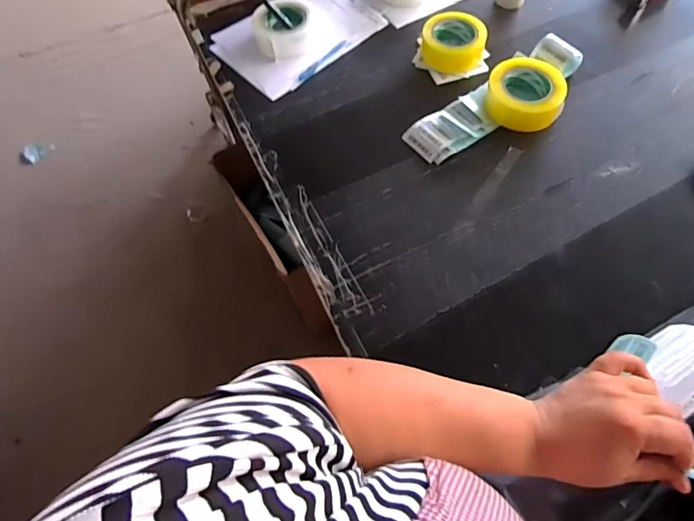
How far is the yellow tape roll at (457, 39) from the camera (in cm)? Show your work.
Opposite edges: (419, 42), (486, 42)
Actual span ~ 12.3 cm
Apparent span = 486 - 419 = 67 px
Focal length ~ 460 px
Distance from the camera = focal length * actual span / apparent span = 460 * 12.3 / 67 = 84.4 cm
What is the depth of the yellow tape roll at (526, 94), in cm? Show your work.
Opposite edges: (486, 94), (567, 94)
Actual span ~ 13.6 cm
Apparent span = 567 - 486 = 81 px
Distance from the camera = focal length * actual span / apparent span = 460 * 13.6 / 81 = 77.2 cm
